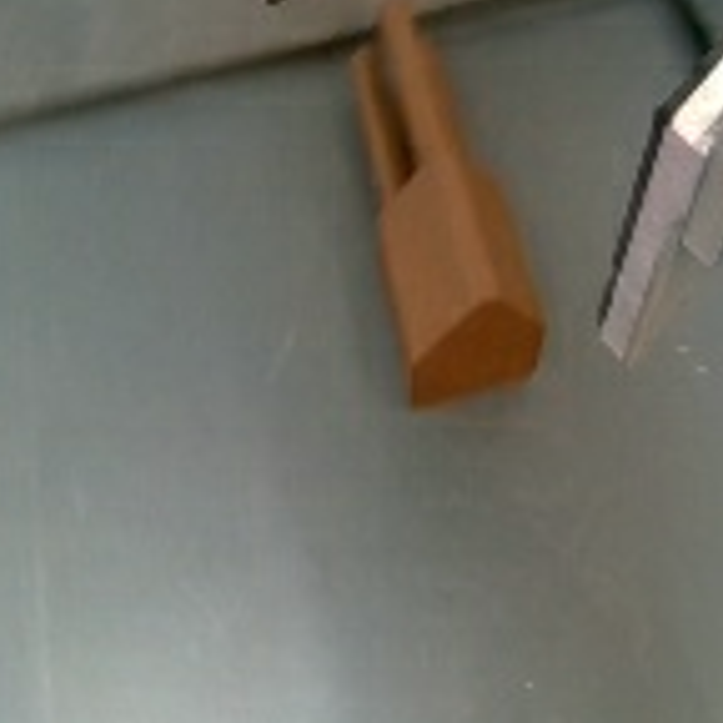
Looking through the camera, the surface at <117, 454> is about 9.0 in away.
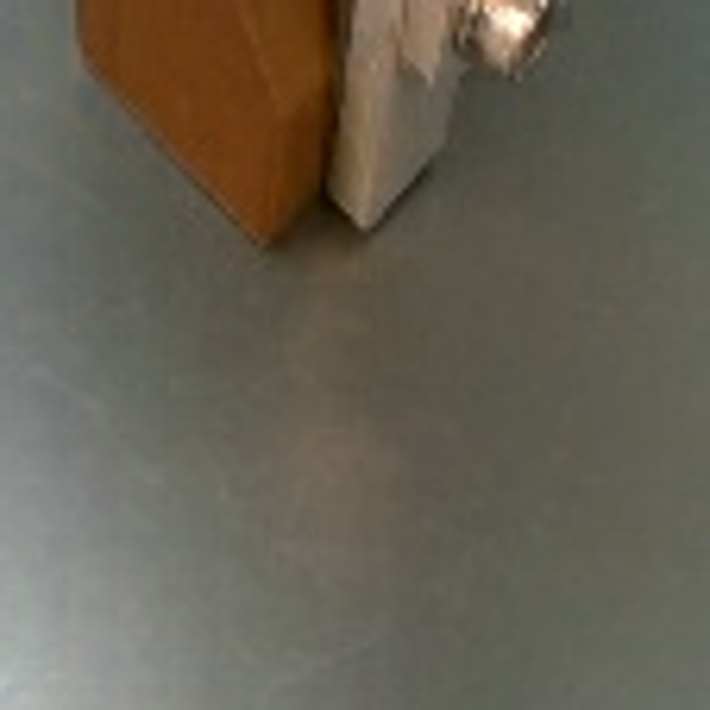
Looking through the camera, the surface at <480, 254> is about 5.6 in away.
